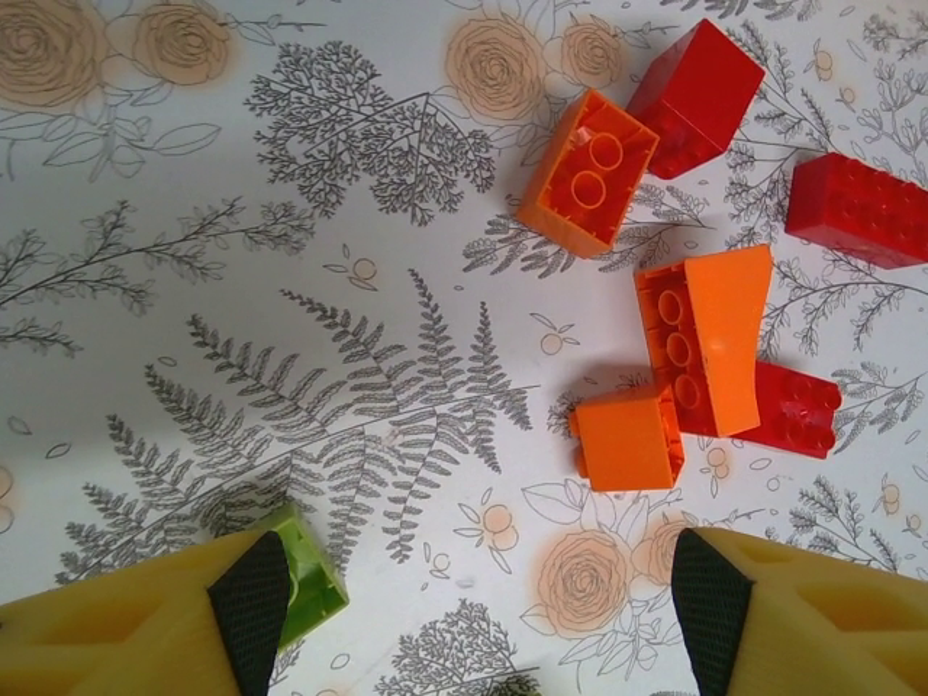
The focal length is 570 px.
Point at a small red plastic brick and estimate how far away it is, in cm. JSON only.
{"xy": [851, 209], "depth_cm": 23.2}
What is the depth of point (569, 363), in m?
0.21
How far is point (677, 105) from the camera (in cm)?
19.4
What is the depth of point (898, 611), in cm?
6.5
